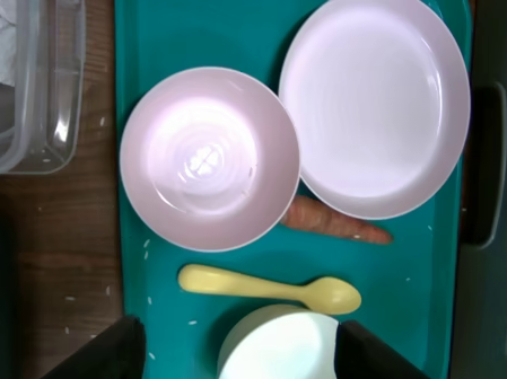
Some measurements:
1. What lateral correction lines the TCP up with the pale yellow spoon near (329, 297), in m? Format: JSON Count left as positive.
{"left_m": -0.075}
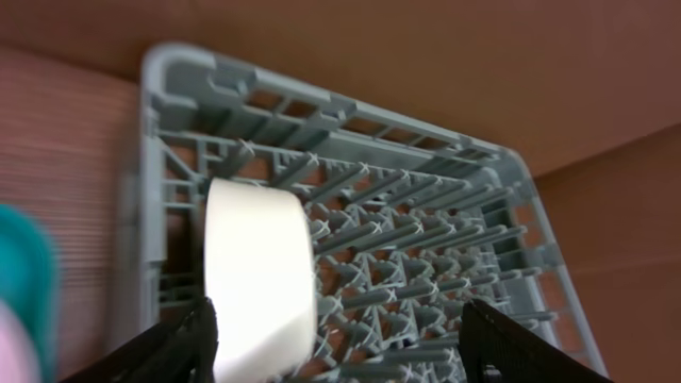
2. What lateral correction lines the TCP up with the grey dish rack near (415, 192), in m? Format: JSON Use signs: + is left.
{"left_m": -0.088}
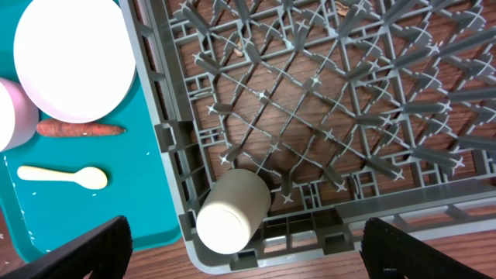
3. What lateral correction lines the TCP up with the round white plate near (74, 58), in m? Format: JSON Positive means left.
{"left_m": 0.250}
